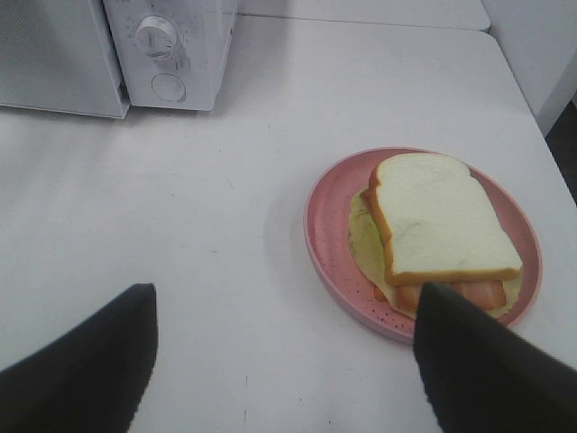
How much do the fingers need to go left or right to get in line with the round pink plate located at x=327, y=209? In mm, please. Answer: right 45 millimetres
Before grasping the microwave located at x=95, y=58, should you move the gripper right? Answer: no
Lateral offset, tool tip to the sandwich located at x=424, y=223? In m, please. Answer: right 0.121 metres
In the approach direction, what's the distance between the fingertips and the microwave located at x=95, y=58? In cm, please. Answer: 39.0 centimetres
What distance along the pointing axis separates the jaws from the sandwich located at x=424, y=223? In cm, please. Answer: 24.9 centimetres
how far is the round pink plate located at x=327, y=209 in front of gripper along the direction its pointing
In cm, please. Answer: 30.6 centimetres
